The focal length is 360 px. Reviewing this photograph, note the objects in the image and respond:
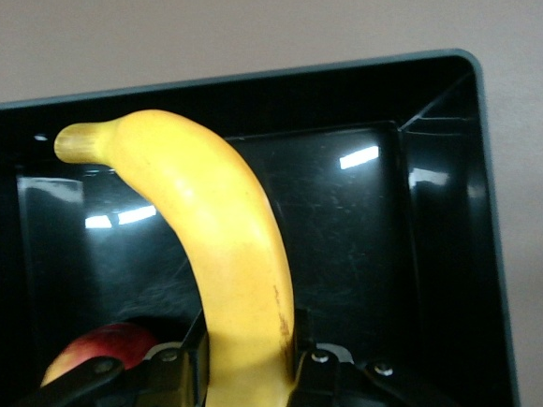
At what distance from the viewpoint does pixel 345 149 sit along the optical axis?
273mm

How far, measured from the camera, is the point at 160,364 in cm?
11.4

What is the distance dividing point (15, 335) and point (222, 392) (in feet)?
0.716

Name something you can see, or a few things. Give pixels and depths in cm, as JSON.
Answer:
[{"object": "apple", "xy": [97, 342], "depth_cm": 22.8}, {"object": "banana", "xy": [217, 218], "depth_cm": 12.5}, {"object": "box wall", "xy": [443, 210], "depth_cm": 22.4}]

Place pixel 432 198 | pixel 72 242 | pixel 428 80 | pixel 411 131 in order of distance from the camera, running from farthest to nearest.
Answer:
pixel 72 242, pixel 411 131, pixel 432 198, pixel 428 80

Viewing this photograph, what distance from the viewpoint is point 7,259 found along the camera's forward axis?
10.46 inches

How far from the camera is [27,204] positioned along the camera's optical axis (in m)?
0.285

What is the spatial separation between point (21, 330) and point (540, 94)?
426mm

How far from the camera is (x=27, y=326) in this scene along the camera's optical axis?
276mm

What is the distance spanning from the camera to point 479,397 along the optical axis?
20.4 cm

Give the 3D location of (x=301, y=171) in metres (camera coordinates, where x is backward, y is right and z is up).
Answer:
(-0.274, 0.023, 0.024)

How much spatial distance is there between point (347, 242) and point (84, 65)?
0.246m

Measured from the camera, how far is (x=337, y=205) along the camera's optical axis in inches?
10.72

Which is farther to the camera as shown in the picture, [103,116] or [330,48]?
[330,48]

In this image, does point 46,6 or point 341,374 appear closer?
point 341,374

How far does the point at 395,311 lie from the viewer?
269 millimetres

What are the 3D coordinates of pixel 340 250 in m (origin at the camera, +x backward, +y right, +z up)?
(-0.272, 0.052, -0.035)

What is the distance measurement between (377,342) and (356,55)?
0.715 feet
